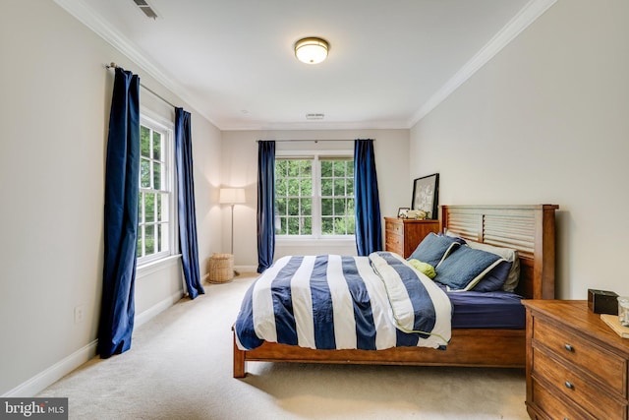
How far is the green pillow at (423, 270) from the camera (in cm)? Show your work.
Endpoints: (409, 259), (435, 276)
Actual size ≈ 27.6 cm
Size in the image = √((435 − 409)² + (276 − 259)²) = 31 px
Focal length ≈ 280 px
Depth = focal length × actual size / size in the image = 280 × 27.6 / 31 = 249.3 cm
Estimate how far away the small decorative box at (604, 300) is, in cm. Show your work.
Endpoints: (587, 302), (618, 302)
Actual size ≈ 15.4 cm
Size in the image = 618 − 587 = 31 px
Depth = focal length × actual size / size in the image = 280 × 15.4 / 31 = 139.1 cm
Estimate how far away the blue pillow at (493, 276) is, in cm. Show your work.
Endpoints: (482, 292), (512, 262)
Actual size ≈ 32.4 cm
Size in the image = √((512 − 482)² + (292 − 262)²) = 42 px
Depth = focal length × actual size / size in the image = 280 × 32.4 / 42 = 216.0 cm
